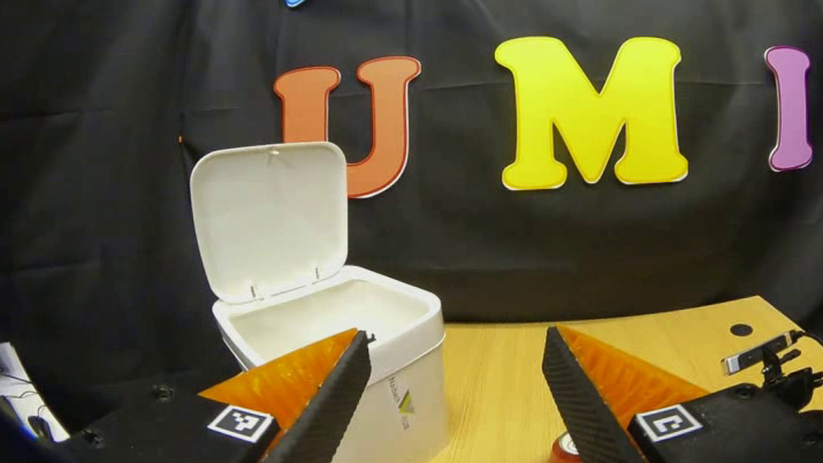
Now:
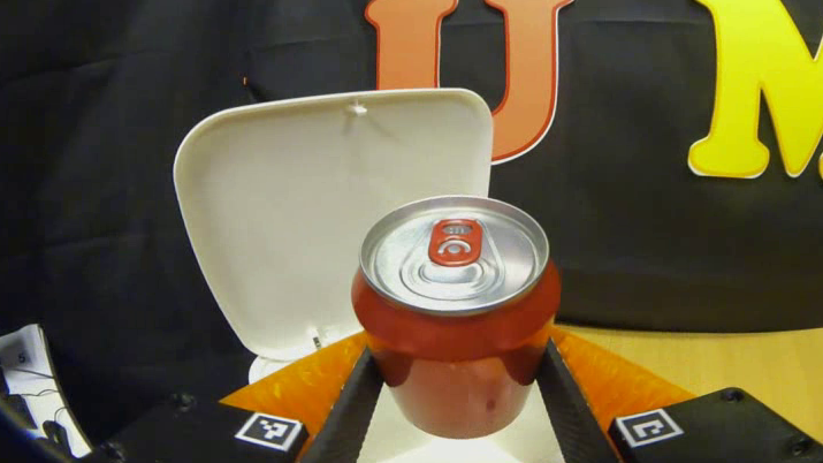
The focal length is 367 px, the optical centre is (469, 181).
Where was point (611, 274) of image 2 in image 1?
[464, 267]
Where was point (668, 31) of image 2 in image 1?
[483, 90]
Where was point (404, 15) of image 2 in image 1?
[302, 89]
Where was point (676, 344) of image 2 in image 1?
[537, 324]
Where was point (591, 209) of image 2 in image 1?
[439, 219]
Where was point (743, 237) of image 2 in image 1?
[558, 230]
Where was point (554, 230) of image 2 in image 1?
[416, 237]
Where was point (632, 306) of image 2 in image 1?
[487, 292]
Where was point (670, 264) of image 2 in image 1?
[505, 255]
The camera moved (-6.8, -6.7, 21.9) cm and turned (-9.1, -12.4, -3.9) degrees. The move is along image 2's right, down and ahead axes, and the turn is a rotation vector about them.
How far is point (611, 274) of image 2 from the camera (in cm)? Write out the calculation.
Same point in image 1: (464, 267)
Lens distortion: too large to triangulate
Depth by eye: about 47.1 cm
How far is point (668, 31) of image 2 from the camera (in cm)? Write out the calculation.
Same point in image 1: (483, 90)
Lens distortion: too large to triangulate
Depth by eye: about 35.1 cm
